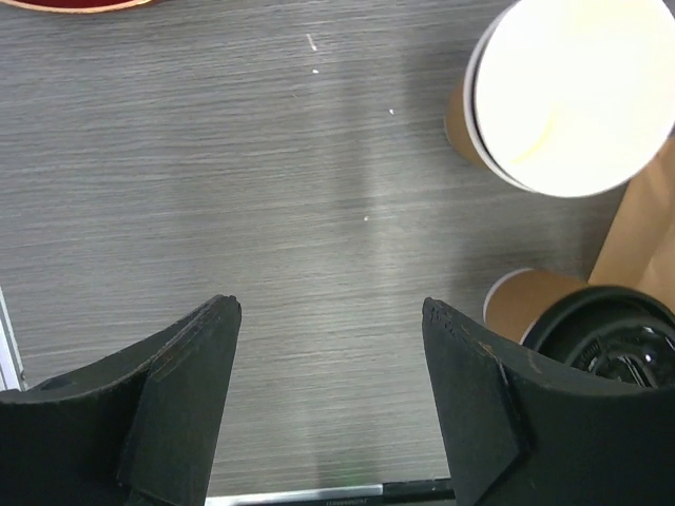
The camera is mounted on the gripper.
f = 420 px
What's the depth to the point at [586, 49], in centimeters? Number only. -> 18.7
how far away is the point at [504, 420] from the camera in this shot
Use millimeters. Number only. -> 79
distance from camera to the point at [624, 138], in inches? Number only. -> 7.4
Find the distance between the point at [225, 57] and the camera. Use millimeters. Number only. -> 265
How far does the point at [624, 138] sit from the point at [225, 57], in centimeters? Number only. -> 23.1
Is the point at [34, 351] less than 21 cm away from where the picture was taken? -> no
